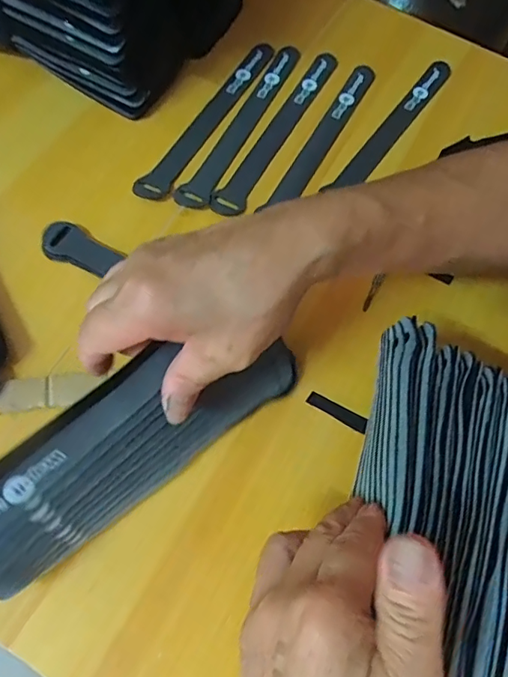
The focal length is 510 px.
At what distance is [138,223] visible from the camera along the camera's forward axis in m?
0.372

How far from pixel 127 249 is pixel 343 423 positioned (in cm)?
19.6

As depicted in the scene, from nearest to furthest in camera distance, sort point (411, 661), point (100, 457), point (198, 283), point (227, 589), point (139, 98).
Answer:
point (411, 661), point (198, 283), point (100, 457), point (227, 589), point (139, 98)

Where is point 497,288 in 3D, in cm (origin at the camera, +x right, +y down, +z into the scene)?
(17.8, -3.6, 37.2)

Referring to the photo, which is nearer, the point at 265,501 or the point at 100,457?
the point at 100,457

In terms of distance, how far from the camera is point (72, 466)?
0.808ft

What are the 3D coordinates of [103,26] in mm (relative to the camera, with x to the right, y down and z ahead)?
(-105, -217, 355)

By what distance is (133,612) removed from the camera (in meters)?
0.285

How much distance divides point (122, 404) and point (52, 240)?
16.9cm

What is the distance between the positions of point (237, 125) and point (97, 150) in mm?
115

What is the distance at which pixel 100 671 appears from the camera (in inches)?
10.62

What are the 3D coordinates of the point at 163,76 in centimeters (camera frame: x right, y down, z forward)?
(-7.6, -22.1, 43.0)

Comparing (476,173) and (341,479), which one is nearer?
(476,173)

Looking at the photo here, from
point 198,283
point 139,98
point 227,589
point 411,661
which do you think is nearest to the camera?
point 411,661

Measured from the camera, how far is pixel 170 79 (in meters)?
0.434

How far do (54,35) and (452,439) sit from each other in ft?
1.265

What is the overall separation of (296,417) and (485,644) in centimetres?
15.4

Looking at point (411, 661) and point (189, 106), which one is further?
point (189, 106)

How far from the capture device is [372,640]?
17.4cm

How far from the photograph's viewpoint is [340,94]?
17.41 inches

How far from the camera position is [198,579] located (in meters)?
0.298

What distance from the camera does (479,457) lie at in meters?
0.248

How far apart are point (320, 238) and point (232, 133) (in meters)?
0.236
